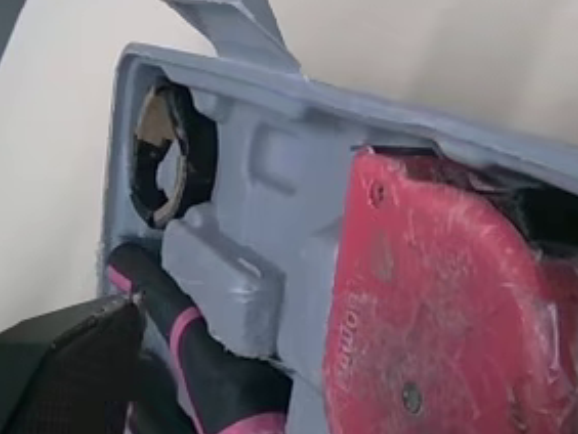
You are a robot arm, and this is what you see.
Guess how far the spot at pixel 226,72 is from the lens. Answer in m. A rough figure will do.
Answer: 0.16
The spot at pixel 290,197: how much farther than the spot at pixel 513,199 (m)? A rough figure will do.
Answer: 0.07
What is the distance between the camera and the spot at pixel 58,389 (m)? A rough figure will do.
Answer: 0.07
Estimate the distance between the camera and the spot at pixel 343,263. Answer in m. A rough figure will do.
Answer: 0.12
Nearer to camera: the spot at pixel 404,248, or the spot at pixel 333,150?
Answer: spot at pixel 404,248
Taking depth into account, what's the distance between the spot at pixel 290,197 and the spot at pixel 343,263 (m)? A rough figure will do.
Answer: 0.04
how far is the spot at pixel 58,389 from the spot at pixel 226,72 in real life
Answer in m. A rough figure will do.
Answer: 0.10
